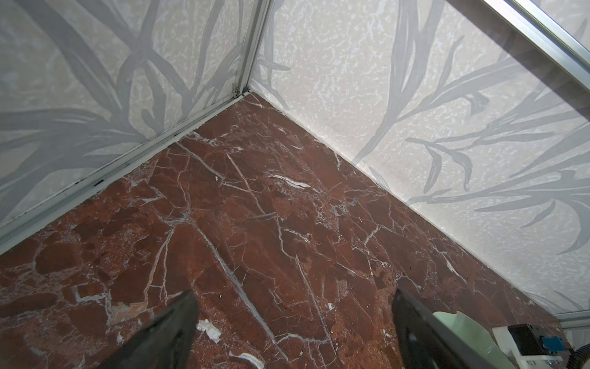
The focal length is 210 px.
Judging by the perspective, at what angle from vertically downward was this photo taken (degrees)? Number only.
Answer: 45
